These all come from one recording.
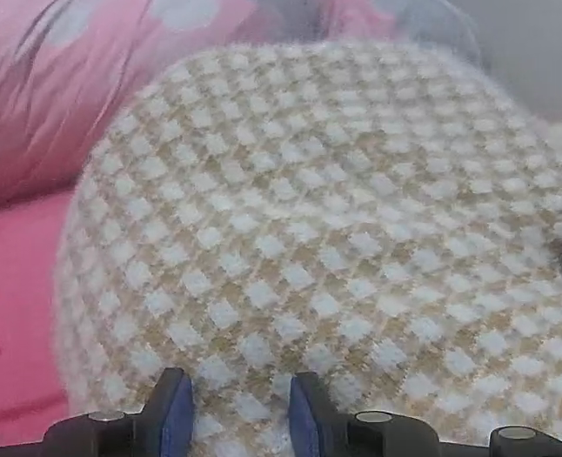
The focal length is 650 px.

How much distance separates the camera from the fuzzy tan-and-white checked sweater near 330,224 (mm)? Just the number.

167

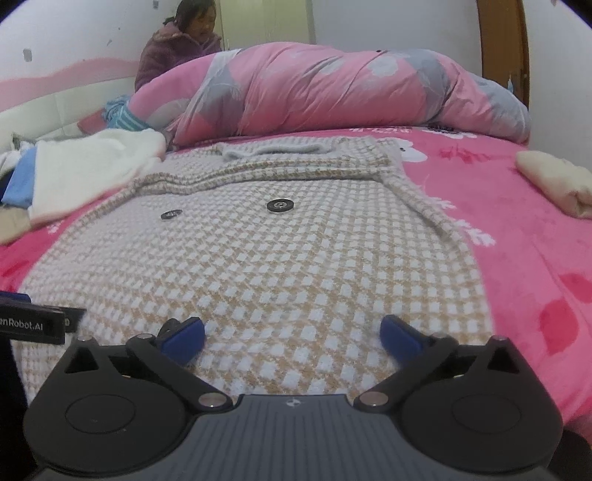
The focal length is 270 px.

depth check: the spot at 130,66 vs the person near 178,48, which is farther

spot at 130,66

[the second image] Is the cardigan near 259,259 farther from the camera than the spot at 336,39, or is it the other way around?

spot at 336,39

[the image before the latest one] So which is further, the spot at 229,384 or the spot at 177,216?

spot at 177,216

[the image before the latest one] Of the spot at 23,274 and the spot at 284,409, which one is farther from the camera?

spot at 23,274

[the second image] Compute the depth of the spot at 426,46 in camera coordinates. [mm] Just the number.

1741

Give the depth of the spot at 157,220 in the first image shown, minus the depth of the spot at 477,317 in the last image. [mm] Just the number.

59

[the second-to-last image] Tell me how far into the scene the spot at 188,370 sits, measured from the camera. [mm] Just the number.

147

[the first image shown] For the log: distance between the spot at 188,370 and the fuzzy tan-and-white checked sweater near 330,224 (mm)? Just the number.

52

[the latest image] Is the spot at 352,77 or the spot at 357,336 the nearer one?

spot at 357,336

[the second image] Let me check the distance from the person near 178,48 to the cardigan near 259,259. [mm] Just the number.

1156

